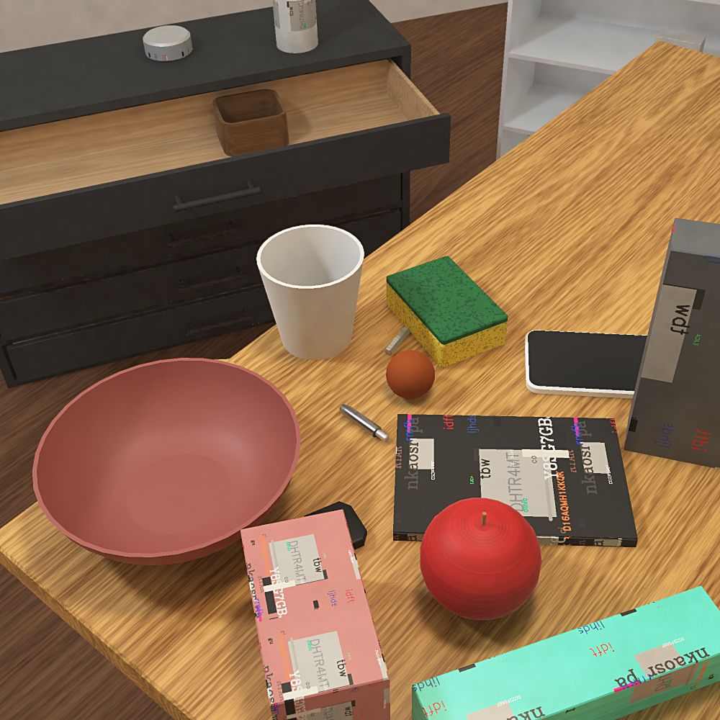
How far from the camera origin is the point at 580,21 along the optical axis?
77.50 inches

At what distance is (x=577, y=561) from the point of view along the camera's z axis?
25.86 inches

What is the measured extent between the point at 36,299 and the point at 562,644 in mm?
1446

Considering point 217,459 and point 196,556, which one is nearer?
point 196,556

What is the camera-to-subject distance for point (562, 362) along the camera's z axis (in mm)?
794

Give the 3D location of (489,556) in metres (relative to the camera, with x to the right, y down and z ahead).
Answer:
(0.080, 0.121, 0.581)

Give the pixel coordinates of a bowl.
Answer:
[167, 460]

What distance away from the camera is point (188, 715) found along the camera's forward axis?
58.4 cm

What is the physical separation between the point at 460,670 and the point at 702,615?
154 mm

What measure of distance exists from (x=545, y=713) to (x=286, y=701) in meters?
0.148

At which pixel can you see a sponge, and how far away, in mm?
(446, 310), 810 mm

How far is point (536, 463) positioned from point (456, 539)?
0.146 m

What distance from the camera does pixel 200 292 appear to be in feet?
6.247

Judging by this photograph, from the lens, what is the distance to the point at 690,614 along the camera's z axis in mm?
580

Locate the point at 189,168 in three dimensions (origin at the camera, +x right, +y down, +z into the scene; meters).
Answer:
(-0.263, -0.296, 1.467)

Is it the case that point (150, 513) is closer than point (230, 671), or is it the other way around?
point (230, 671)

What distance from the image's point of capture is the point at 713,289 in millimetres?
612

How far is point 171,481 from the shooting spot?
716 millimetres

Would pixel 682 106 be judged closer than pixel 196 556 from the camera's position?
No
